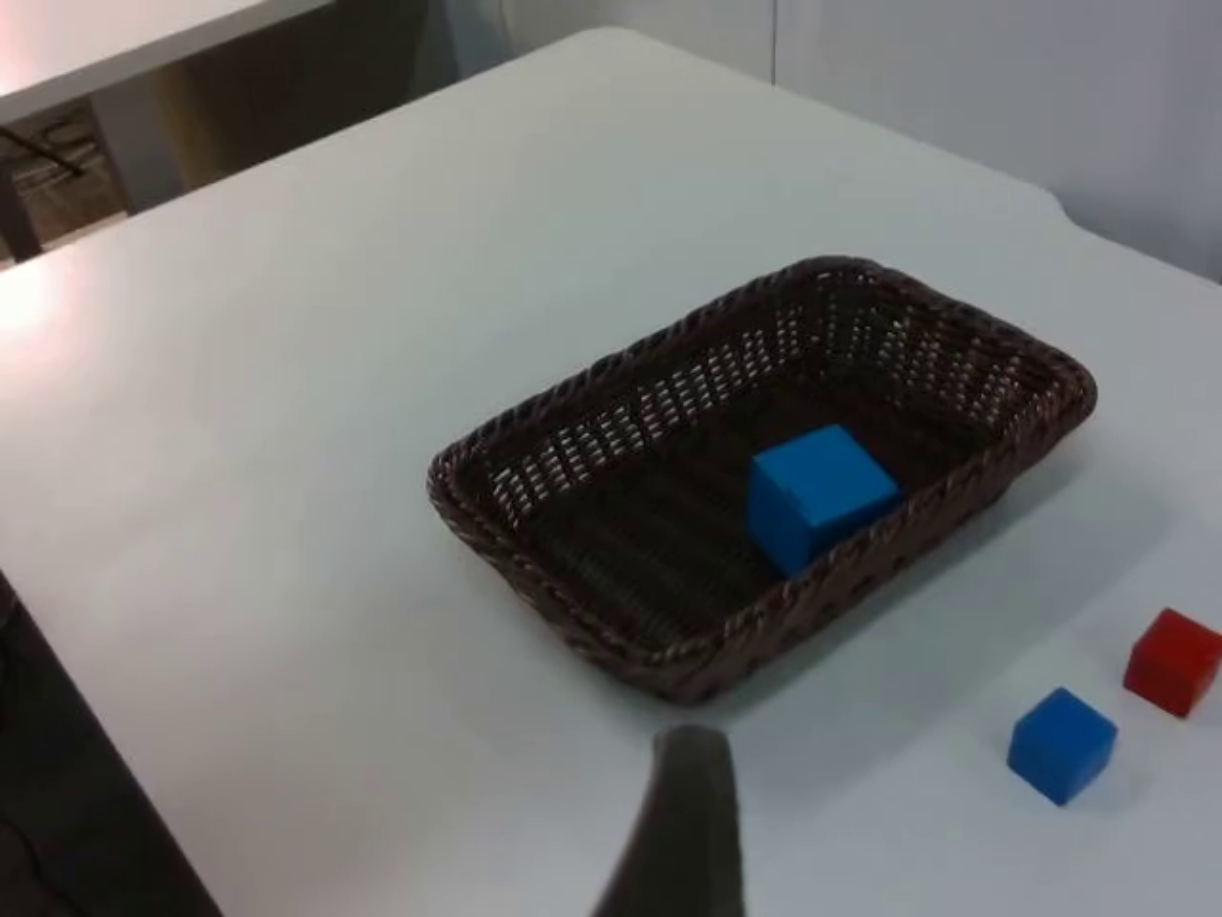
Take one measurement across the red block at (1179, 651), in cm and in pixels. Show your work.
Physical size ≈ 4.0 cm
Opposite edges: (1153, 701), (1196, 621)
Size in pixels = sqrt((1196 - 1153)^2 + (701 - 621)^2) = 91 px
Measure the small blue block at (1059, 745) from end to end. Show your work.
Physical size ≈ 4.0 cm
Opposite edges: (1031, 782), (1090, 707)
Size in pixels = sqrt((1090 - 1031)^2 + (782 - 707)^2) = 95 px
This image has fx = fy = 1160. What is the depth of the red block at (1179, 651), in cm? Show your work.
Depth = focal length * physical size / size in pixels = 1160 * 4.0 / 91 = 51.0 cm
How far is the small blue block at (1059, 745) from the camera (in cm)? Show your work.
Depth = focal length * physical size / size in pixels = 1160 * 4.0 / 95 = 48.8 cm
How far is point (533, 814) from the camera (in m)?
0.500
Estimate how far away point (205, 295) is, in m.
0.843
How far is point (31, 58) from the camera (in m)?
1.072
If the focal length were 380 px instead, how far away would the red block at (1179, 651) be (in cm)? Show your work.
Depth = focal length * physical size / size in pixels = 380 * 4.0 / 91 = 16.7 cm
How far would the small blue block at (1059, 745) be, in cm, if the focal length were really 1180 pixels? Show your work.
Depth = focal length * physical size / size in pixels = 1180 * 4.0 / 95 = 49.7 cm
